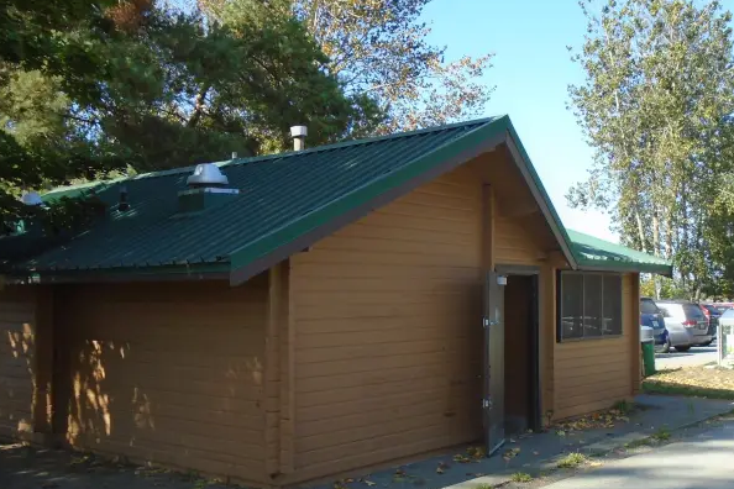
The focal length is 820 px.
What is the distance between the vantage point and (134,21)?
19976 millimetres

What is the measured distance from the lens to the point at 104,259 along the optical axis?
865 cm

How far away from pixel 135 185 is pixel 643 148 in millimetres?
31387

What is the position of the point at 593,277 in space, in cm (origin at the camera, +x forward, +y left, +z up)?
(1242, -352, -50)

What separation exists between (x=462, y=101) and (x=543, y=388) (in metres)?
19.0

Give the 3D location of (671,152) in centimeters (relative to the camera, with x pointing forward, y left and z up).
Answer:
(3694, -1409, 428)

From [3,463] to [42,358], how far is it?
1.31 metres

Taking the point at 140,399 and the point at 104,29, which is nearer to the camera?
the point at 140,399

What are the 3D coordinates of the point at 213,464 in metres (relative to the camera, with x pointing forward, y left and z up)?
(8.29, 1.54, -2.22)

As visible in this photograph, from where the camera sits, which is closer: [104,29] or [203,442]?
[203,442]

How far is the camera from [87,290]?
33.2ft

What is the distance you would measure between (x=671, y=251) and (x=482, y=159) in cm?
3428

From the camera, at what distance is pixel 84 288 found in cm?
1018

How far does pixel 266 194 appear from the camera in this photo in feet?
30.6

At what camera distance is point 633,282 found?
544 inches

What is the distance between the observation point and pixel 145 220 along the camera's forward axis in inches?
394

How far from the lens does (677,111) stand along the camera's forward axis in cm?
3697

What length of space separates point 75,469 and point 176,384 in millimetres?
1612

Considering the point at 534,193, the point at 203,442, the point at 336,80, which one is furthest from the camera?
the point at 336,80

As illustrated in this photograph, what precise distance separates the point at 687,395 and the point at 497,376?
6698 millimetres

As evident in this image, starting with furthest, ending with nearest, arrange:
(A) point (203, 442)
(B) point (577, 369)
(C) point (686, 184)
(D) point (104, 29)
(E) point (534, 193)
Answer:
(C) point (686, 184)
(D) point (104, 29)
(B) point (577, 369)
(E) point (534, 193)
(A) point (203, 442)

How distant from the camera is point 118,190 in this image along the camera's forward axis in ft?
40.1

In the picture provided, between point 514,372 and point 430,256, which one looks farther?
point 514,372
